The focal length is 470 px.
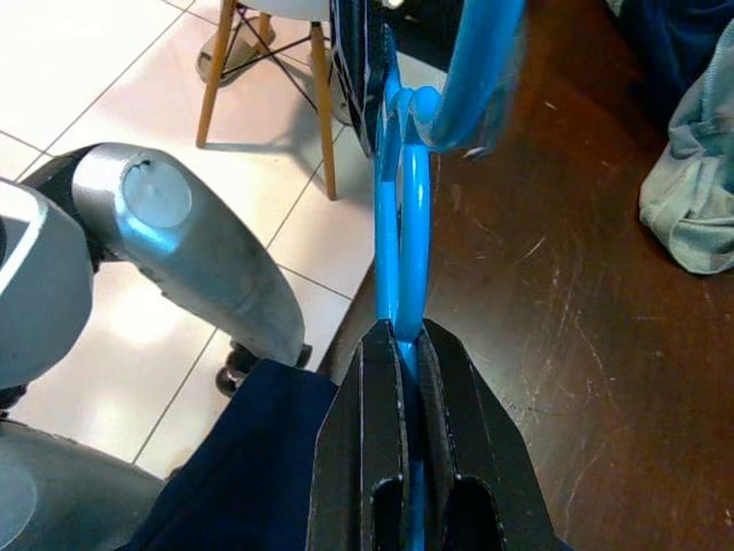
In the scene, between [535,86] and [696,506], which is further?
[535,86]

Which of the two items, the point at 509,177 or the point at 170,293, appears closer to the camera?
the point at 509,177

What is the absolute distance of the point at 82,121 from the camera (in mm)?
1239

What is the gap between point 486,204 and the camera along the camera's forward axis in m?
0.281

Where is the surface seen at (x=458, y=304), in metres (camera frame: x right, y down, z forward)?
(0.048, 0.019, 0.249)

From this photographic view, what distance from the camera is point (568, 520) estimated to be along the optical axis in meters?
0.202

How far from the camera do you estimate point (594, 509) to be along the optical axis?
0.675ft

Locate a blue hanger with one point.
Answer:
(401, 231)

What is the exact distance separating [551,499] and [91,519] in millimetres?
337

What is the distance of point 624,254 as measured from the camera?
27.5cm

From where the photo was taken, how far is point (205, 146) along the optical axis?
1264mm

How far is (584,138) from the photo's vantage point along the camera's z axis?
12.43 inches

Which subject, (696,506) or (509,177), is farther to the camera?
(509,177)

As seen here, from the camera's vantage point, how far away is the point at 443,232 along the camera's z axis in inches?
10.56

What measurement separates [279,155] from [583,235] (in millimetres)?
1104

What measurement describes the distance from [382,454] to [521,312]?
7.88 inches

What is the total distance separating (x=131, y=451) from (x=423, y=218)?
3.112 ft

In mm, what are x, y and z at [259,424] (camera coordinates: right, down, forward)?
(-44, 64, 191)
